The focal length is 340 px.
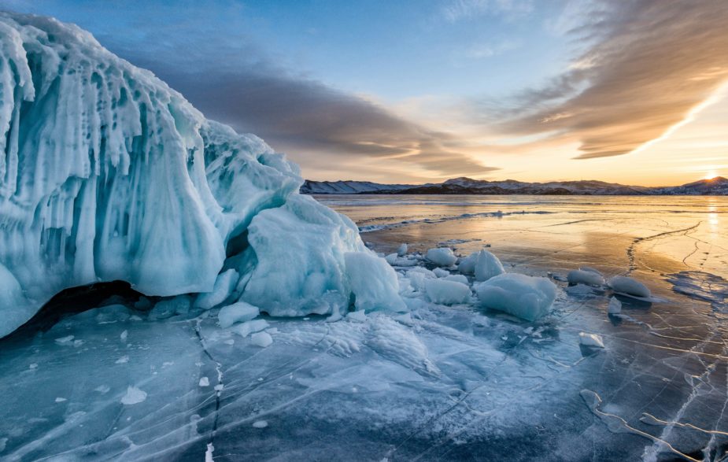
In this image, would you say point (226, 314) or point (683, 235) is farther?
point (683, 235)

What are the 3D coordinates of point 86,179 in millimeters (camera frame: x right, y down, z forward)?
(-2797, -517, 3424)

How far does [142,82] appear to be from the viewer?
3660mm

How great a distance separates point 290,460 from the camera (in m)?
1.80

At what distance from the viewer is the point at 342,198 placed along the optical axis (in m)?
51.8

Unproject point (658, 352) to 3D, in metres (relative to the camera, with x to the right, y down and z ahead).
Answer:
(2.72, 1.12, 3.13)

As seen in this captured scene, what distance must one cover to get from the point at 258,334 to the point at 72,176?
235 cm

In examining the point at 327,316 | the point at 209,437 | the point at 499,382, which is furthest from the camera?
the point at 327,316

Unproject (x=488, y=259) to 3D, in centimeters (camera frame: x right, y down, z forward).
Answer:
(212, 48, 577)

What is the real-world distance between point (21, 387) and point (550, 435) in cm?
354

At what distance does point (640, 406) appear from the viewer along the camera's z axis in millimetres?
2309

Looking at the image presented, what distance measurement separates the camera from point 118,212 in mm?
3709

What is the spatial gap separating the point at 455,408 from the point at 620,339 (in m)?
2.28

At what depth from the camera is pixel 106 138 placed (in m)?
3.45

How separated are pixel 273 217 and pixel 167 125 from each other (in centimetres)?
161

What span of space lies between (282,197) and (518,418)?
4.36 m

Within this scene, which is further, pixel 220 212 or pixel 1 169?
pixel 220 212

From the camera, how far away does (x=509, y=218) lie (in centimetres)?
1884

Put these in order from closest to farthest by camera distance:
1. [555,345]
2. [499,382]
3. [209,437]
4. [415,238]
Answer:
[209,437] → [499,382] → [555,345] → [415,238]

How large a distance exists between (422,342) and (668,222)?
19.7m

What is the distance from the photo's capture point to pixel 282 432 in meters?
2.03

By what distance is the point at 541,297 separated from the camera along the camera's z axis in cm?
397

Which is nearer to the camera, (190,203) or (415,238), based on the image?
(190,203)
